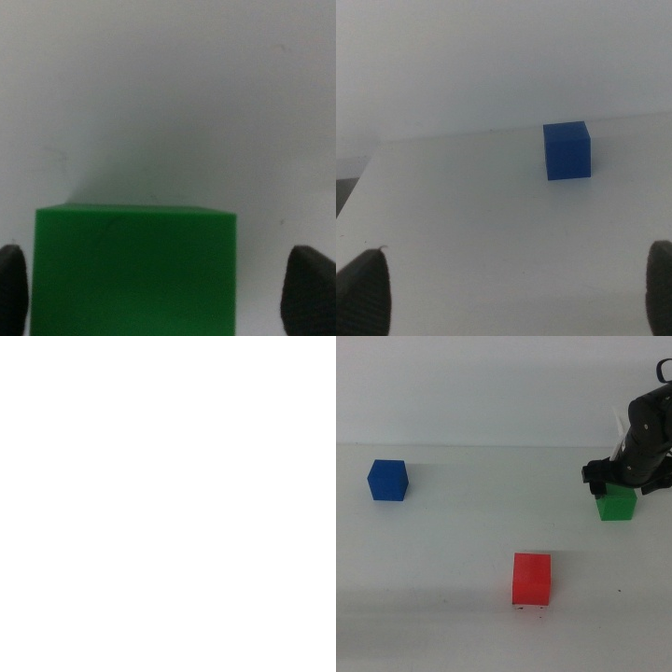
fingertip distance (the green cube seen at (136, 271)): 21 mm.
